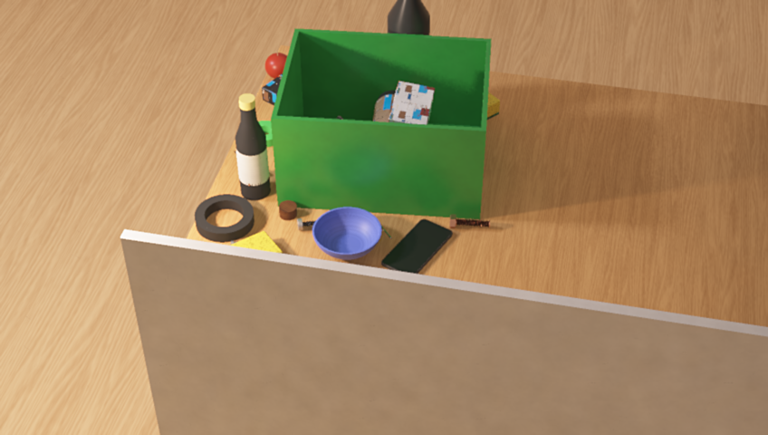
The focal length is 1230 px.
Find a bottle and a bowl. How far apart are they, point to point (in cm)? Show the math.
Bottle: at (252, 152), depth ≈ 236.5 cm
Bowl: at (347, 232), depth ≈ 237.2 cm
Offset across the image ≈ 23.8 cm
Depth offset = 237.2 - 236.5 = 0.7 cm
Distance = √(offset across the image² + depth offset²) = √(23.8² + 0.7²) = 23.8 cm
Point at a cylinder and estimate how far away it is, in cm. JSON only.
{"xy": [287, 210], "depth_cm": 239.2}
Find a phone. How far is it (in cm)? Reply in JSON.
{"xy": [417, 247], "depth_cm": 233.5}
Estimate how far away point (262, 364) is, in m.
2.199
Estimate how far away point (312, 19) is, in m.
4.068
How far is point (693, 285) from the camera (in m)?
2.272
